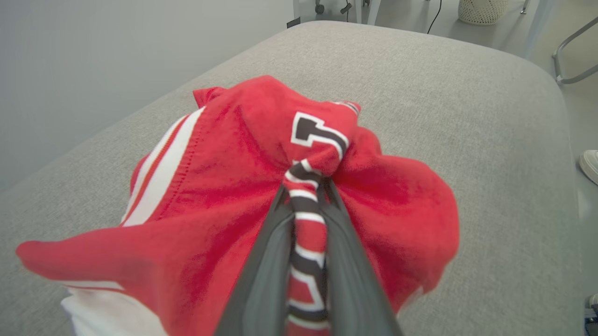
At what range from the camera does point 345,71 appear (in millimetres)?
302

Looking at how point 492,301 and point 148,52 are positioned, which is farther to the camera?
point 148,52

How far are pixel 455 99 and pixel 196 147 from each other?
0.289m

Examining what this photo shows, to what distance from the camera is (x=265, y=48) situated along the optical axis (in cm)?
36.9

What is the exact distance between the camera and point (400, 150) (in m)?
0.205

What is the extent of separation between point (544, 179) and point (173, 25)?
0.596m

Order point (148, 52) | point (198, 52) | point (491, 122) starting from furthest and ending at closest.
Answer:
point (198, 52) → point (148, 52) → point (491, 122)

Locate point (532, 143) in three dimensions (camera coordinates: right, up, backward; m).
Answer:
(0.231, 0.016, -0.216)

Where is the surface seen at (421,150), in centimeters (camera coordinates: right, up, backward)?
(11.2, 0.9, -20.7)

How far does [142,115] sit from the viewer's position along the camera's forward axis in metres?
0.249

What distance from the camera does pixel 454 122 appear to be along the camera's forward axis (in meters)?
0.237

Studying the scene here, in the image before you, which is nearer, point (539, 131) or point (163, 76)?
point (539, 131)

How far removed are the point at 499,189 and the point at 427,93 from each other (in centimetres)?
14.0

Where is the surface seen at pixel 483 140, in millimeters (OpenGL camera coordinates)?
(182, 19, -220)

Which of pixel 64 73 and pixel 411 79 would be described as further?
pixel 64 73

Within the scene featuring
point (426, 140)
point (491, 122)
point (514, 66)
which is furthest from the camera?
point (514, 66)

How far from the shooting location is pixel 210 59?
1.757ft

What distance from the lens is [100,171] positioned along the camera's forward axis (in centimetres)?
18.8

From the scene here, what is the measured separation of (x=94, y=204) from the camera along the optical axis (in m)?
0.165

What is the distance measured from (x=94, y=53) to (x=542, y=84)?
67.7 centimetres

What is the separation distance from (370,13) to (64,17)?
1001 millimetres

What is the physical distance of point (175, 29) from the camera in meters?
0.447

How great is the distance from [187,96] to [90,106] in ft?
0.906
